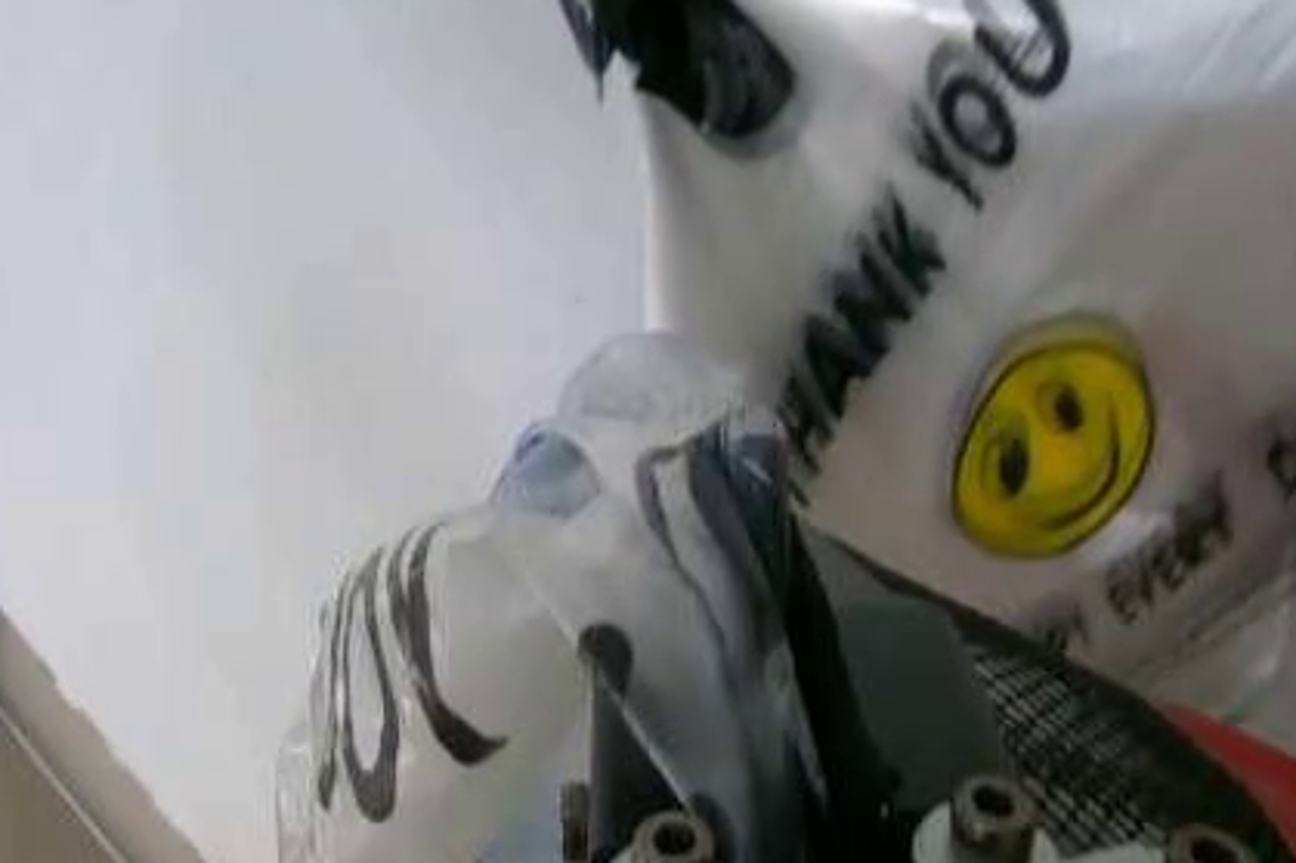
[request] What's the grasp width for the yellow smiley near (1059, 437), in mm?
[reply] Roughly 68 mm.
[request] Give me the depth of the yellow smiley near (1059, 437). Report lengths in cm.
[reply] Looks like 39.6 cm.
